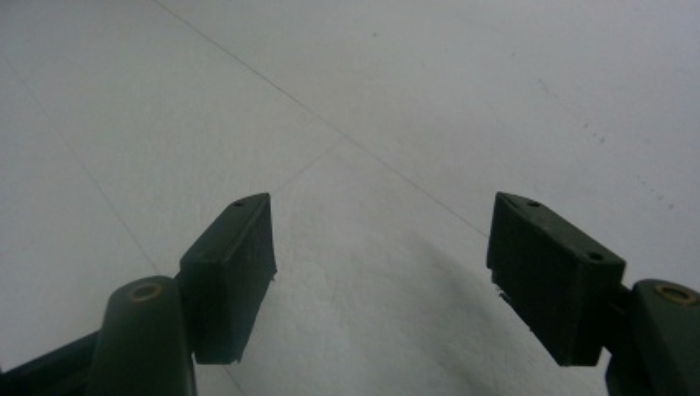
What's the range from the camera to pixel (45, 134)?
Its depth is about 7.0 inches.
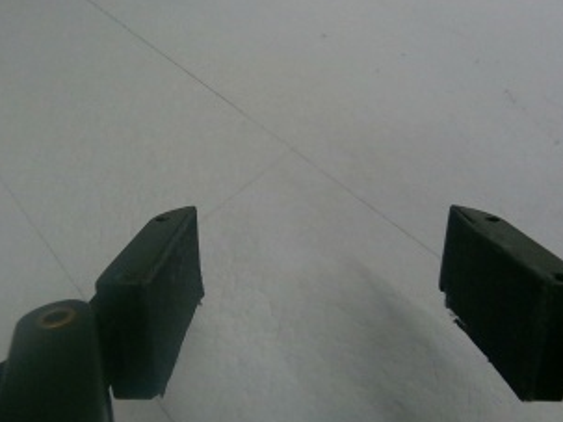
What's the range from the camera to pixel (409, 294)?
Its depth is about 5.2 inches.
